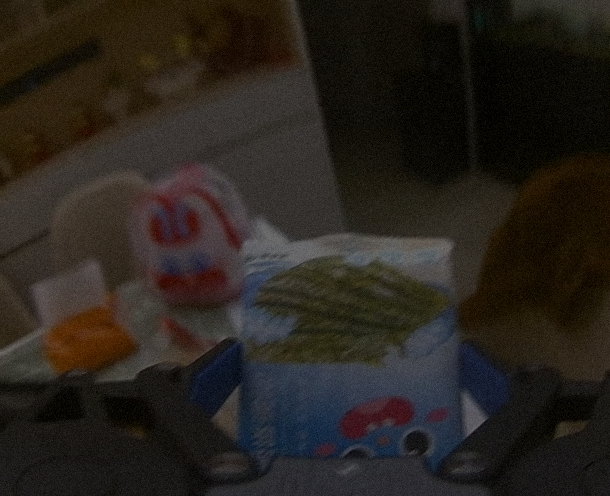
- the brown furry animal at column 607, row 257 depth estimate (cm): 47
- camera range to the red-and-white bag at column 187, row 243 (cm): 61
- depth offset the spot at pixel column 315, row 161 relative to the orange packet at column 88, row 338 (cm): 102
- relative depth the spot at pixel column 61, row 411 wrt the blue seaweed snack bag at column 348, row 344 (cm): -5
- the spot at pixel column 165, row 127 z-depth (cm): 132
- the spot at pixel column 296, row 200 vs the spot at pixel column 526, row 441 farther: spot at pixel column 296, row 200
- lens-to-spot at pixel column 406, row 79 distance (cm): 221
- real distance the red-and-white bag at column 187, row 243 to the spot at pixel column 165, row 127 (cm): 88
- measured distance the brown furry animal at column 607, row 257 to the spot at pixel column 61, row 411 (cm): 64
